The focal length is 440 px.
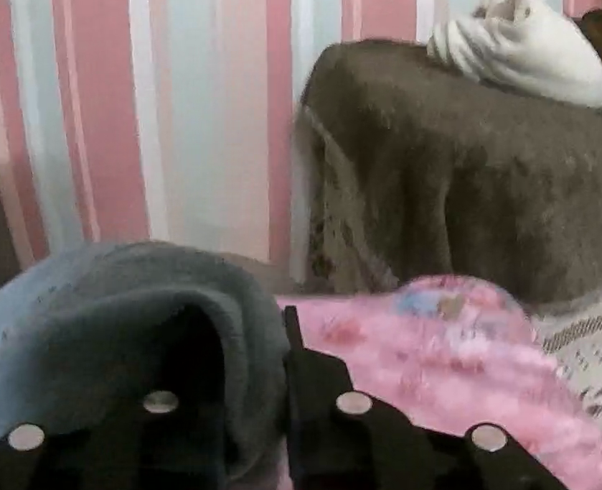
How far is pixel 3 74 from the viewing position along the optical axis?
662 mm

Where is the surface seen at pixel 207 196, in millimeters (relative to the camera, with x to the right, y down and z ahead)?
(-185, -95, 858)

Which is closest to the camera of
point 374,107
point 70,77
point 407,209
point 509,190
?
point 509,190

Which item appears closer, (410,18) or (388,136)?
(388,136)

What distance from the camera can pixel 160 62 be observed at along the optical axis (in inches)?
28.12

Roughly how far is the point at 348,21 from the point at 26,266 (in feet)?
2.859

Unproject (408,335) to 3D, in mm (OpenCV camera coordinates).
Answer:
(92, 77, 362)

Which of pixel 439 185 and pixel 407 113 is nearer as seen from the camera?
pixel 439 185

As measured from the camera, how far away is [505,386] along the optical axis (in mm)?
307

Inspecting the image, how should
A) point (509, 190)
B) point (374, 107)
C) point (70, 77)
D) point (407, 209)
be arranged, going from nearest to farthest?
point (509, 190), point (407, 209), point (374, 107), point (70, 77)

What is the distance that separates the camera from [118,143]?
0.775m

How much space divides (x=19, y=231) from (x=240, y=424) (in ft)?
3.157

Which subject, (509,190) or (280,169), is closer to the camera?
(509,190)

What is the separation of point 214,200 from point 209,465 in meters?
0.823

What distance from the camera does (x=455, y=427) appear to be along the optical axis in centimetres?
27.7

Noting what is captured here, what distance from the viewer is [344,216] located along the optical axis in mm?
684

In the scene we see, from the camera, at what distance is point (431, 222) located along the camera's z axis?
0.416 meters

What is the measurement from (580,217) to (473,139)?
0.476 feet

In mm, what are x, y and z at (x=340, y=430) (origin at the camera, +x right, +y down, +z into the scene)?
(8, 35, 79)

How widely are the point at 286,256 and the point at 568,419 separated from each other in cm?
73.2

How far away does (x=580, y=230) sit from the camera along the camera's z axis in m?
0.393

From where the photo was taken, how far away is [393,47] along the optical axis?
69.8cm

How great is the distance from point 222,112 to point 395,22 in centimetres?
37.3
